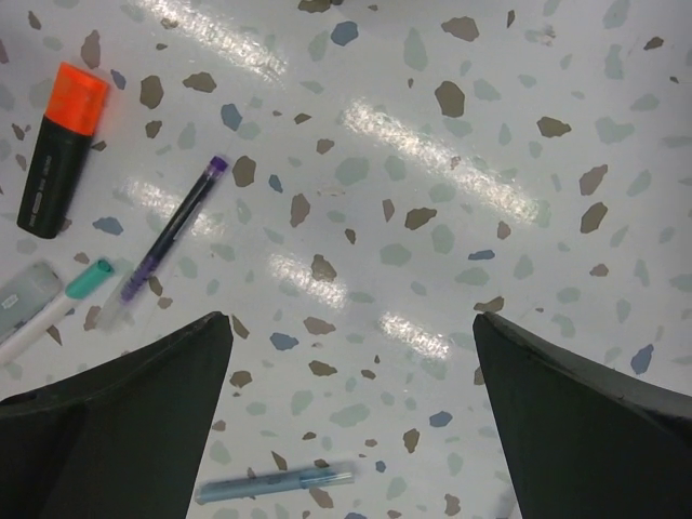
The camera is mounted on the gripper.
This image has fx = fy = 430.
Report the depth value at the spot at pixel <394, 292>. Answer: I'd estimate 27.4 cm.
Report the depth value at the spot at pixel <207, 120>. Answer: I'd estimate 25.4 cm.
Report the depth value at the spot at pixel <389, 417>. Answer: I'd estimate 29.6 cm.
